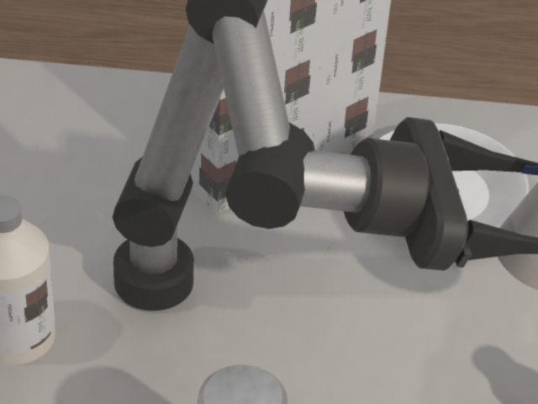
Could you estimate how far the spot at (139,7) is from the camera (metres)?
3.04
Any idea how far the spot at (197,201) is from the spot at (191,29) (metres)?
0.32
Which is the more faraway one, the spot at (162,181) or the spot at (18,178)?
spot at (18,178)
